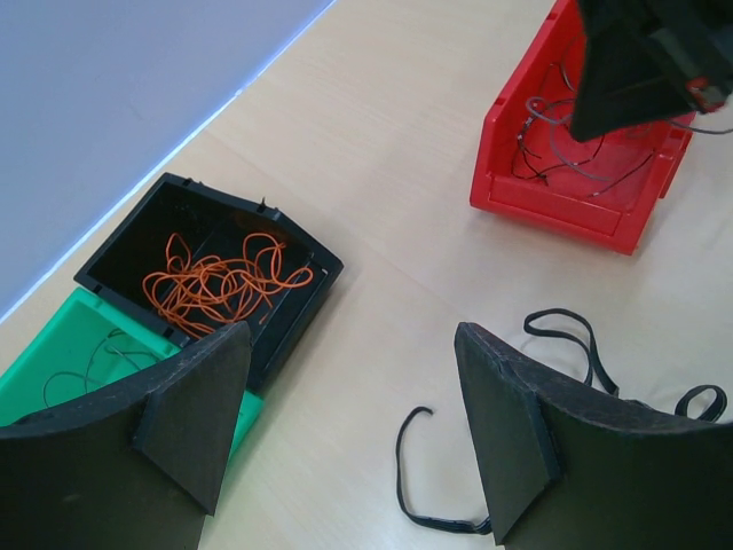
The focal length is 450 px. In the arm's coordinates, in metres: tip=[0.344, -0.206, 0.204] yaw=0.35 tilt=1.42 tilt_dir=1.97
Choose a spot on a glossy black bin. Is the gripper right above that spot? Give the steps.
Glossy black bin: pixel (207, 217)
Spot straight below the gripper: (448, 435)
Error right in the picture ~ -0.197 m
Error up in the picture ~ 0.199 m
Picture right, in the arm's axes = (cos(yaw), sin(yaw)) = (cos(0.35), sin(0.35)) = (0.939, 0.343)
Picture up, in the arm's axes = (-sin(yaw), cos(yaw)) = (-0.343, 0.939)
Move = error right * picture right + error up * picture up = -0.197 * (0.939, 0.343) + 0.199 * (-0.343, 0.939) = (-0.253, 0.119) m
Goal = tip + move = (0.344, -0.206) + (-0.253, 0.119) = (0.091, -0.087) m
Distance to move = sqrt((-0.253)**2 + 0.119**2) = 0.280 m
Lined up (within 0.02 m)? 0.280 >= 0.02, so no
